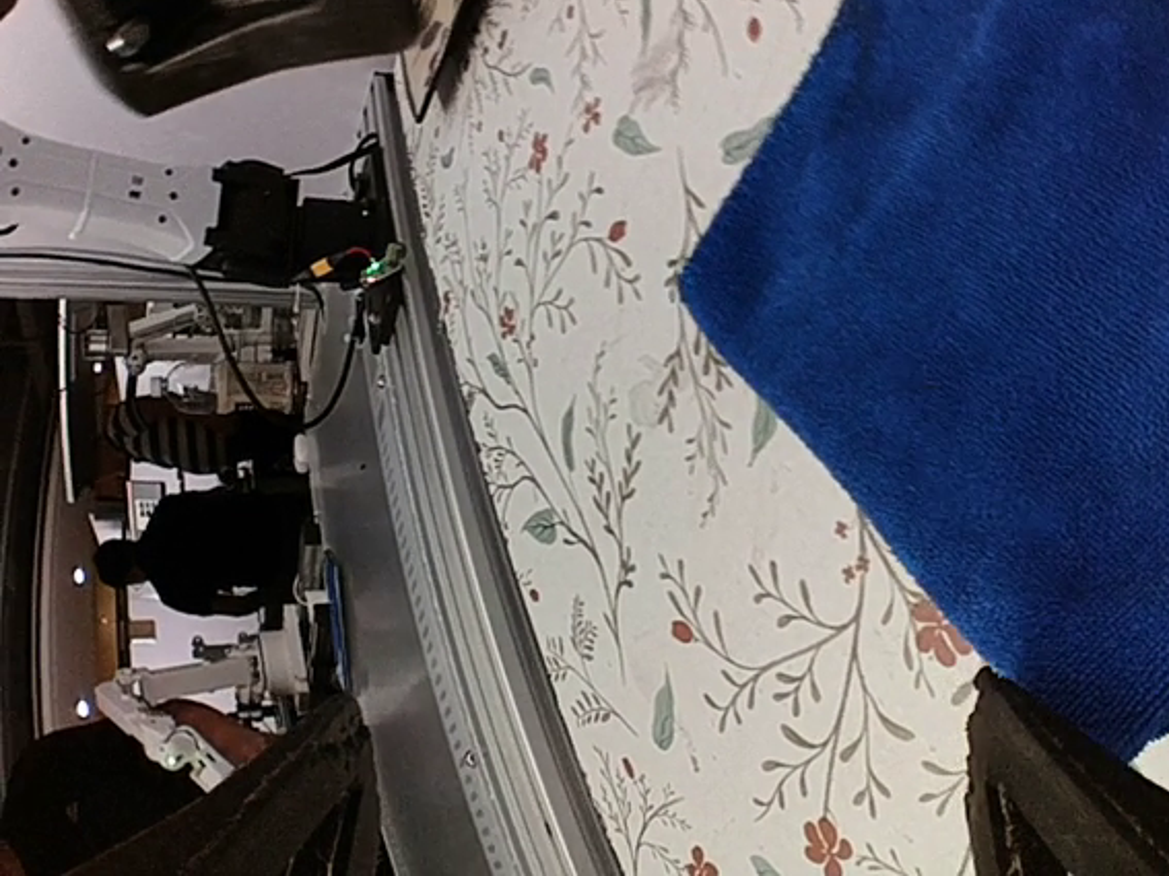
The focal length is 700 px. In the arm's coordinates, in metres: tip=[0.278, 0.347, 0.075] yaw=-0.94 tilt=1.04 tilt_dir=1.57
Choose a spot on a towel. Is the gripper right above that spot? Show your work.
Towel: at (1052, 260)
Where the gripper would land: (934, 638)
Offset right in the image ≈ 0.035 m
Offset up in the image ≈ 0.071 m
Image right, in the arm's axes = (cos(yaw), sin(yaw)) = (cos(-0.94), sin(-0.94)) = (0.590, -0.808)
Image up, in the arm's axes = (-sin(yaw), cos(yaw)) = (0.808, 0.590)
Move = offset right × image right + offset up × image up = 0.035 × (0.590, -0.808) + 0.071 × (0.808, 0.590) = (0.078, 0.014) m
Target = tip + move = (0.278, 0.347) + (0.078, 0.014) = (0.356, 0.361) m
Length of the move = √(0.078² + 0.014²) = 0.079 m
Lined up (within 0.02 m)? 0.079 ≥ 0.02, so no
